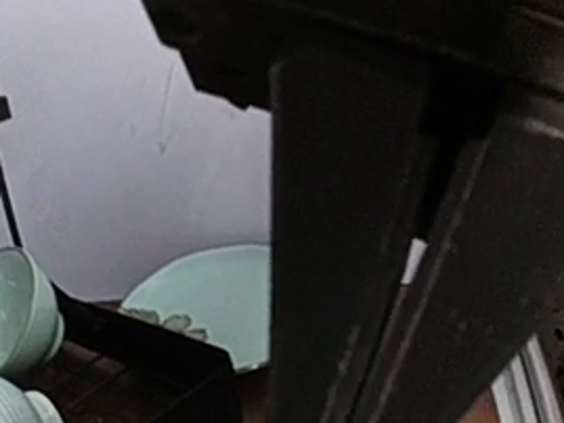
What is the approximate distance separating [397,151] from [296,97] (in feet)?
0.046

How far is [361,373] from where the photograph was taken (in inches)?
3.25

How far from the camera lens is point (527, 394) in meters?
0.486

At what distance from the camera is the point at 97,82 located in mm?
649

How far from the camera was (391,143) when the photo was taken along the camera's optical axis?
0.273 feet

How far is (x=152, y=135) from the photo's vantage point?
2.186ft

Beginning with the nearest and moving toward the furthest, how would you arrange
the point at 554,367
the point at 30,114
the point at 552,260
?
the point at 552,260 < the point at 554,367 < the point at 30,114

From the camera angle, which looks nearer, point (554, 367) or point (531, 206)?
point (531, 206)

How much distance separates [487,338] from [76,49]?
620 mm

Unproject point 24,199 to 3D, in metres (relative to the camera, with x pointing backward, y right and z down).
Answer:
(-0.709, -0.270, -0.017)

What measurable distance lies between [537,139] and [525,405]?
45.0 centimetres

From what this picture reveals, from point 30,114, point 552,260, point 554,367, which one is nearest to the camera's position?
point 552,260

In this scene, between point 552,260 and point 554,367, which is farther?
point 554,367

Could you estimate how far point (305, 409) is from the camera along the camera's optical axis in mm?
83

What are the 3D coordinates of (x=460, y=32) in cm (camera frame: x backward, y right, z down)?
(-8.2, 2.1, -2.2)

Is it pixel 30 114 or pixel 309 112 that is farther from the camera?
pixel 30 114

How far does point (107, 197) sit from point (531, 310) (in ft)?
2.144

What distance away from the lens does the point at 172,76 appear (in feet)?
2.099

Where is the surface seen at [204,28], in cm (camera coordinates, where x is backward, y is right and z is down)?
(-9.9, -1.1, -2.6)

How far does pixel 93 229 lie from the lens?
0.716m

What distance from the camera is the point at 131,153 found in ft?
2.219

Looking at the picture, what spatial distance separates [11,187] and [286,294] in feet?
2.241
